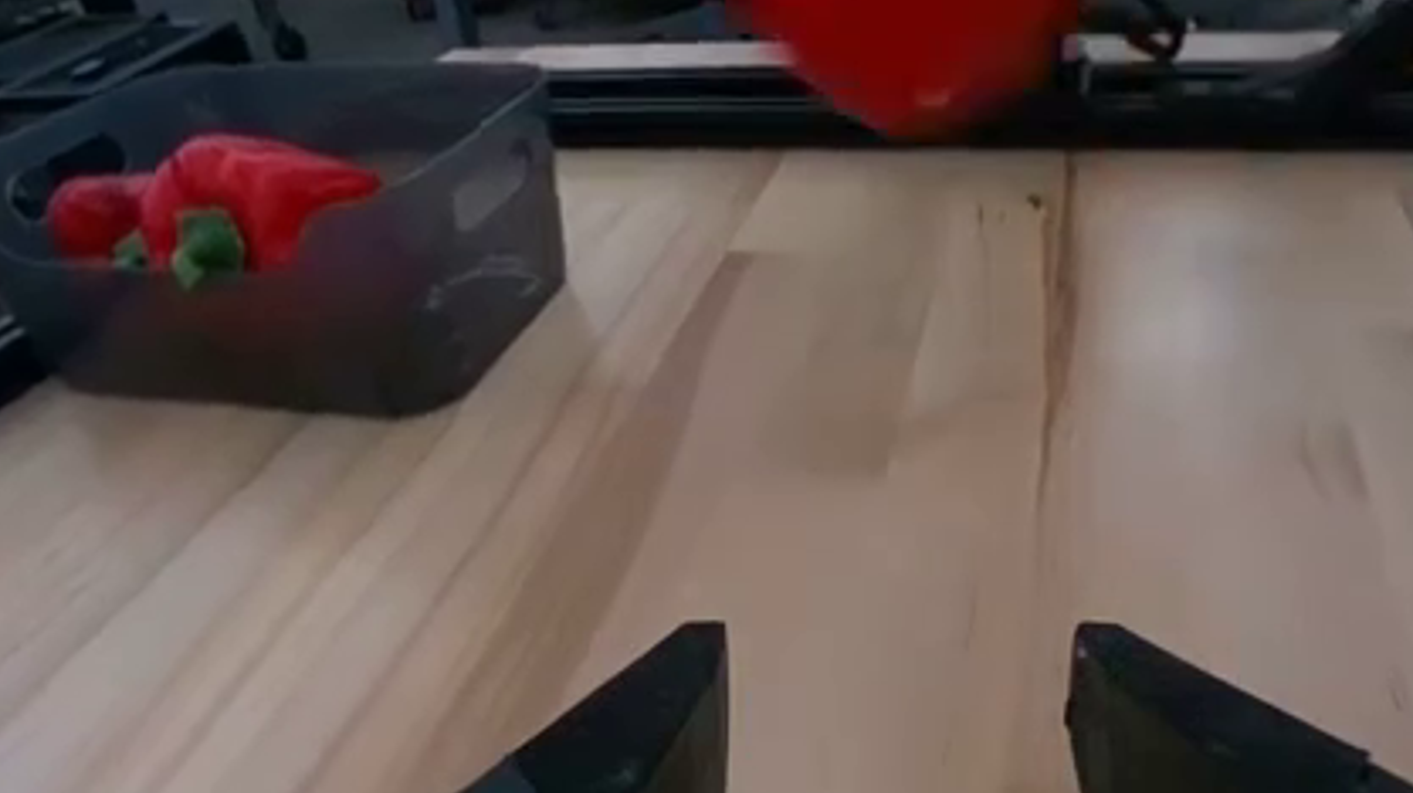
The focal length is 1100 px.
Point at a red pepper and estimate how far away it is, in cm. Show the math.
Position in the image: (259, 177)
Opposite edges: (257, 265), (265, 140)
Apparent size = sqrt((265 - 257)^2 + (265 - 140)^2) = 125 px
Physical size: about 4.4 cm
Distance from the camera = focal length * physical size / apparent size = 1100 * 4.4 / 125 = 38.7 cm
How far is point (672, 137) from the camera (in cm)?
56.8
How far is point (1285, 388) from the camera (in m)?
0.356
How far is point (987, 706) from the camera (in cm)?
26.2
